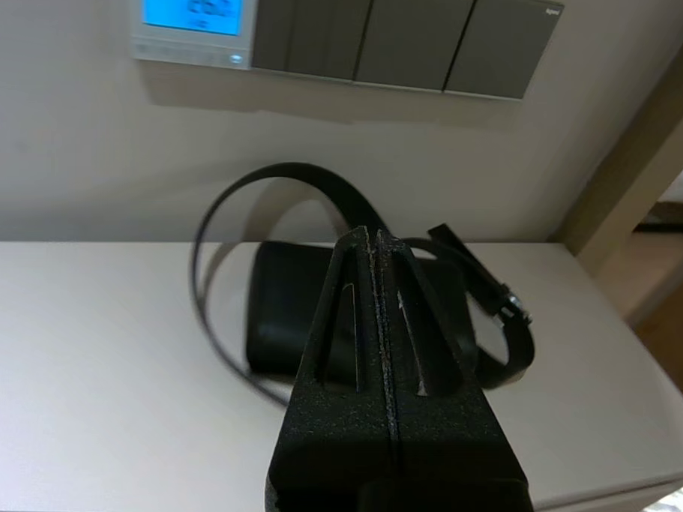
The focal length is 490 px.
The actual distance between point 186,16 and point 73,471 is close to 0.313 m.
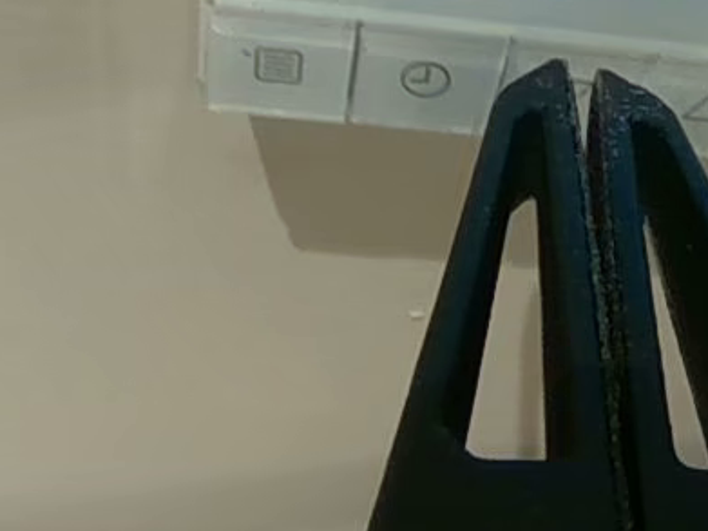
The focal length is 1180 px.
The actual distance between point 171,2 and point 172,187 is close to 0.033 m.
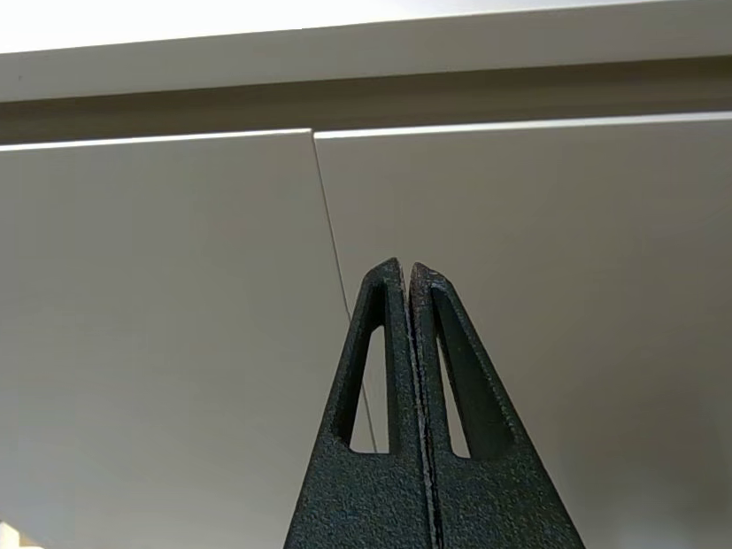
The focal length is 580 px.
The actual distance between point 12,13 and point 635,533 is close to 0.658 m.
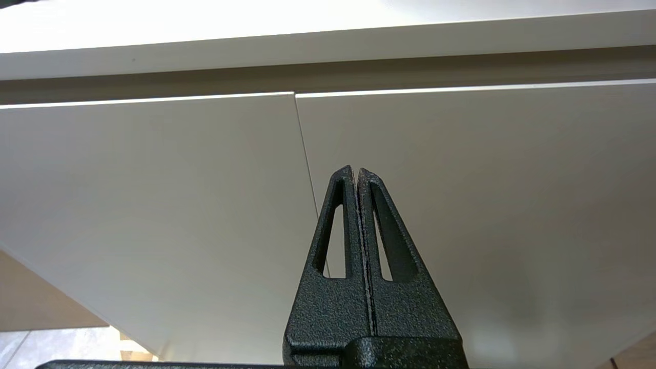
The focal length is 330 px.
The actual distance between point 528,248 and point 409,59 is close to 0.286 m.
